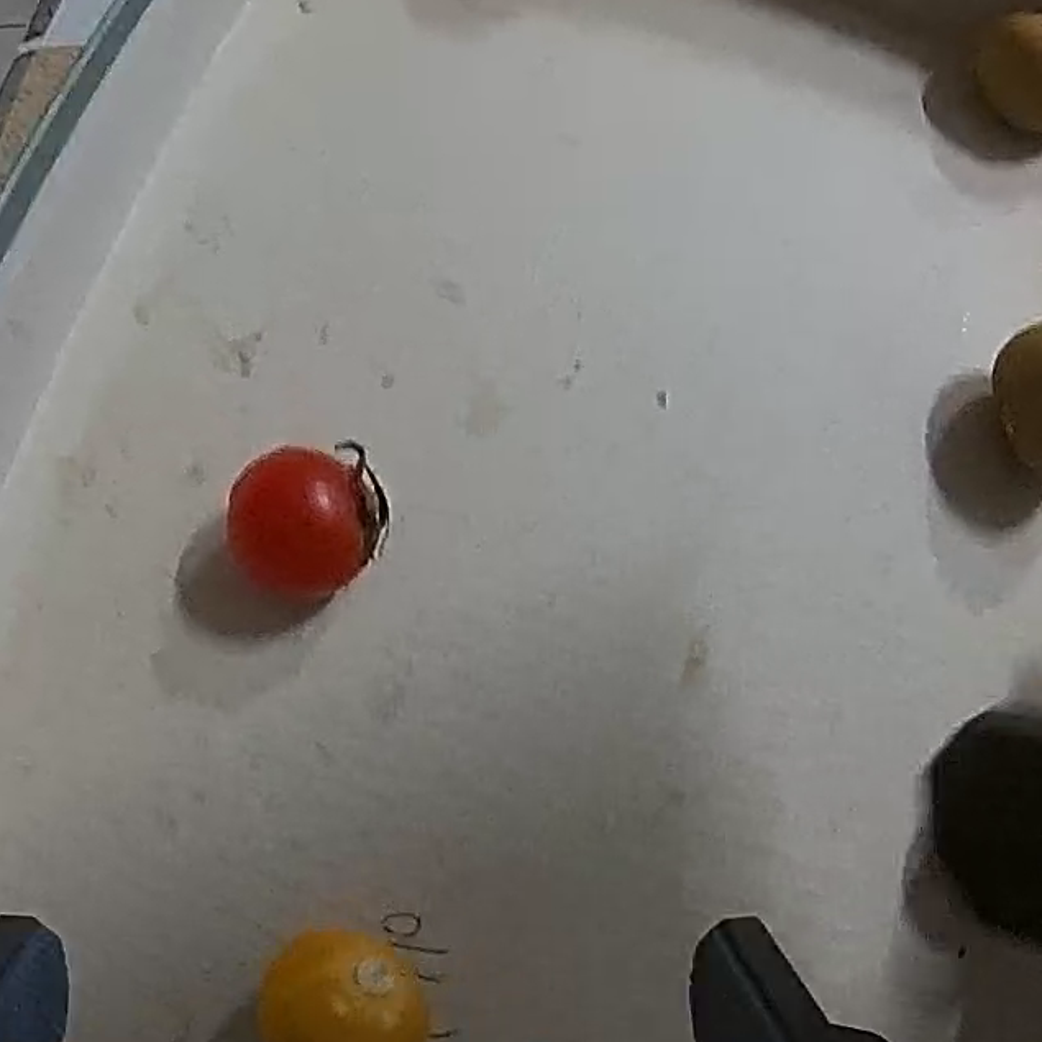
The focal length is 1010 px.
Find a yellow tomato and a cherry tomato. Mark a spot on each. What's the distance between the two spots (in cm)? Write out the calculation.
Yellow tomato: pixel (345, 1018), depth ≈ 12.2 cm
Cherry tomato: pixel (307, 514), depth ≈ 13.4 cm
Gap in the image plane ≈ 6.5 cm
Depth gap = 13.4 − 12.2 = 1.2 cm
Total distance = √(gap in the image plane² + depth gap²) = √(6.5² + 1.2²) = 6.6 cm
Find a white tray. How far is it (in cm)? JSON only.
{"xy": [655, 255], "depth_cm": 15.6}
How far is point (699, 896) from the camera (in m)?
0.140
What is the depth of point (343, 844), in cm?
14.4
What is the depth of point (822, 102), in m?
0.160
